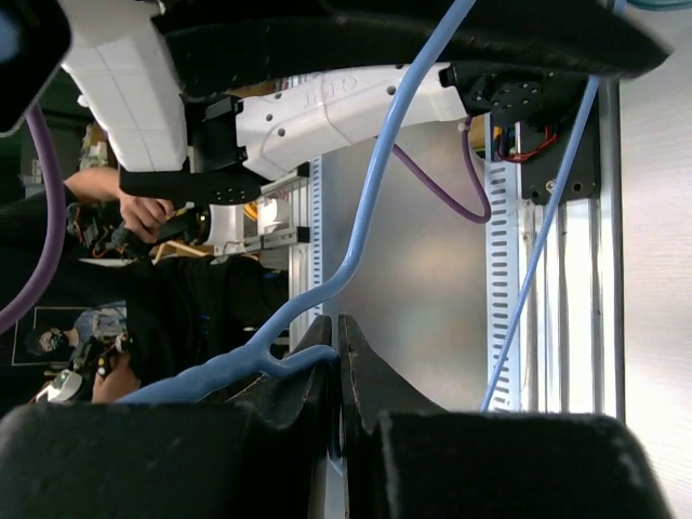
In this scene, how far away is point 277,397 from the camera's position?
0.078 metres

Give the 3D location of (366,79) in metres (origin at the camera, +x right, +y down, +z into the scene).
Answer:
(0.015, -0.141, 0.325)

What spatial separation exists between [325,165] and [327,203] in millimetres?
65

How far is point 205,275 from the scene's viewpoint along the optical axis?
1.108m

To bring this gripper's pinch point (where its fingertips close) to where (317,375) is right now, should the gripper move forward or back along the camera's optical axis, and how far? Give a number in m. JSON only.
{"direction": "back", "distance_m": 0.058}

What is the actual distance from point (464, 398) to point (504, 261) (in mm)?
165

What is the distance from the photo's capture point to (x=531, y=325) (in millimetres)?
414

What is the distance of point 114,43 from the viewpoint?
9.05 inches

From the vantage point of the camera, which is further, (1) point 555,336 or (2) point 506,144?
(2) point 506,144

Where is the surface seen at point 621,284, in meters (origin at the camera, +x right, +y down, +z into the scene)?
(0.230, 0.018, 0.350)

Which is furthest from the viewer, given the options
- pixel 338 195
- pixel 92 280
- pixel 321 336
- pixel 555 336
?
pixel 92 280

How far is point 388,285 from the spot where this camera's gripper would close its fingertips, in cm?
44.8

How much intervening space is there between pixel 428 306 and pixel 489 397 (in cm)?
12.9

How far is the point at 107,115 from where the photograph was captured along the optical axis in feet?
0.953

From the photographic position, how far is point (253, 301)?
1.071 meters

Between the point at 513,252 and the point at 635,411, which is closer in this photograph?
the point at 635,411

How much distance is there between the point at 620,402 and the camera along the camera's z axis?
0.348 meters

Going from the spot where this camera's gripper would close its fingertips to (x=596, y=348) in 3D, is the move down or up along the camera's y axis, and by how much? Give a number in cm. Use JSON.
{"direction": "down", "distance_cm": 5.4}

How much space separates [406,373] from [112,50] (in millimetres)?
471

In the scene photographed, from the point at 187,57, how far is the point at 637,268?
1.194 feet

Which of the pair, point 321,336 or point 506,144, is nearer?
point 321,336

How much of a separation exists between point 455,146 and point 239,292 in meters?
0.742

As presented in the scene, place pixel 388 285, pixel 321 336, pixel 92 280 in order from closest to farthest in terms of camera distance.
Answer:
pixel 321 336
pixel 388 285
pixel 92 280

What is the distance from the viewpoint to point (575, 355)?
37.8cm

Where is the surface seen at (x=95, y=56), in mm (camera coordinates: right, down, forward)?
(-143, -118, 239)

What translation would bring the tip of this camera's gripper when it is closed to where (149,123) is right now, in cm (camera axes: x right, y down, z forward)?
(-13.8, -12.1, 15.5)

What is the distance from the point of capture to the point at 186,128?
348mm
